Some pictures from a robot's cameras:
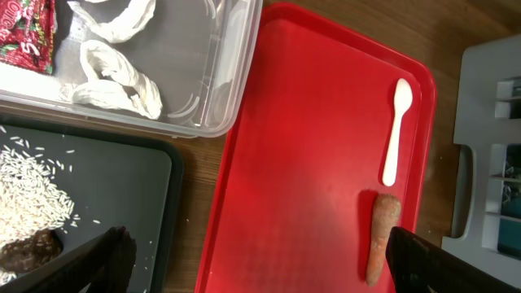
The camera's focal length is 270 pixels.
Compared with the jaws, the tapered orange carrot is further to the right in the image.
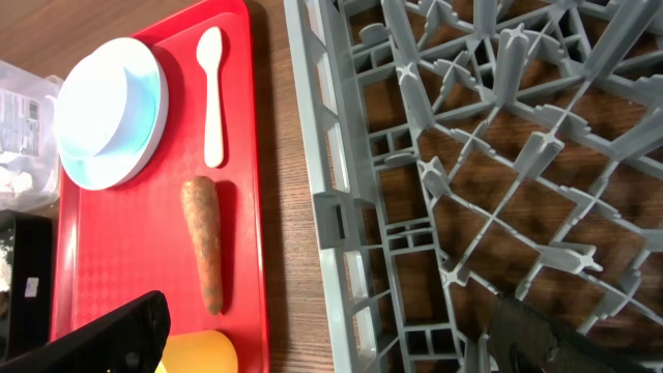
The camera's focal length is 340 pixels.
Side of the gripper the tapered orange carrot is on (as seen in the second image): left
